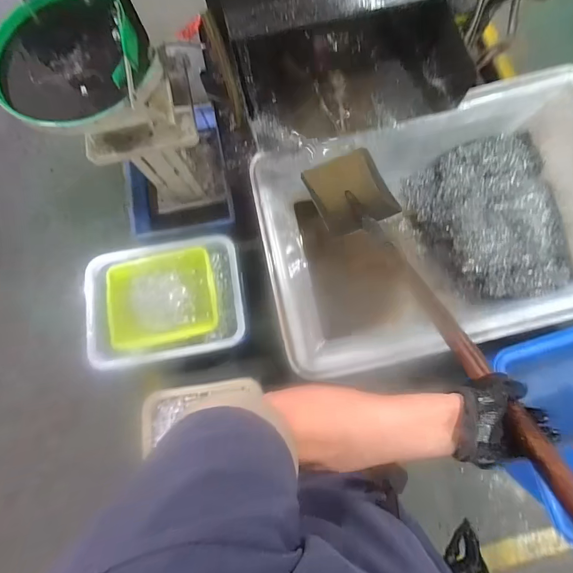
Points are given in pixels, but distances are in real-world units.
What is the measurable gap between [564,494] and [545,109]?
118.7cm

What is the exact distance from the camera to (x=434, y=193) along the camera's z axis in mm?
1287

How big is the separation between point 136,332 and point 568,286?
1.348 meters

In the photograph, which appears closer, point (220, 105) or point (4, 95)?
point (4, 95)

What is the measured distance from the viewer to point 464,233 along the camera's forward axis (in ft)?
3.750

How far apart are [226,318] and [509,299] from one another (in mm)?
924

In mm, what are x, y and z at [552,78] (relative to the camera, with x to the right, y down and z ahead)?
(785, -611, 980)

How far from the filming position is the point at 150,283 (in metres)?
1.259

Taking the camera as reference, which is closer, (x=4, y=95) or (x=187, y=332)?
(x=4, y=95)

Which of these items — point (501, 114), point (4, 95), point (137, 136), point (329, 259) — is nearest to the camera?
point (4, 95)

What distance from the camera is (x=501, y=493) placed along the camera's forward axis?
129.6 centimetres

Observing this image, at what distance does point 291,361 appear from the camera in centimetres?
108.1

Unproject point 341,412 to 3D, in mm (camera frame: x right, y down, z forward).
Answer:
(59, 129, 417)

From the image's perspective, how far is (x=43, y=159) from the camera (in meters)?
1.472

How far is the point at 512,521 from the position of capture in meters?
1.284

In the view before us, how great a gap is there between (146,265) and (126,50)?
2.152 ft

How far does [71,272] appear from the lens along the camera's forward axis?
157.6cm

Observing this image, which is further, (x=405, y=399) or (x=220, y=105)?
(x=220, y=105)

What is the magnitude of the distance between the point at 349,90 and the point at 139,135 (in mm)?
599

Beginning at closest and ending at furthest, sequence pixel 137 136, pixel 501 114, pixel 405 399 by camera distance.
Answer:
pixel 405 399, pixel 137 136, pixel 501 114

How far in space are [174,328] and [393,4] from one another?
1131mm

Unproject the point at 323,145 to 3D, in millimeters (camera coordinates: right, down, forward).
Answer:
(103, -387, 974)

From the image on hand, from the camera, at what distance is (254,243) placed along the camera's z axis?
126.2 cm
